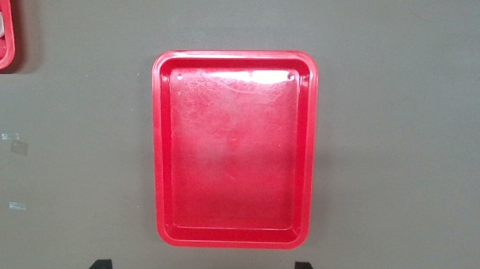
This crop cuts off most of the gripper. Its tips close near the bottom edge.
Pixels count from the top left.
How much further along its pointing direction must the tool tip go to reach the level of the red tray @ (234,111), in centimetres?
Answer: Looks like 37.7 cm.
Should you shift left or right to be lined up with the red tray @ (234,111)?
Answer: I'm going with right.
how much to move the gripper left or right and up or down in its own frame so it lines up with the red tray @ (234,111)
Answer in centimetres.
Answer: Shift 2.8 cm right and 9.3 cm up.
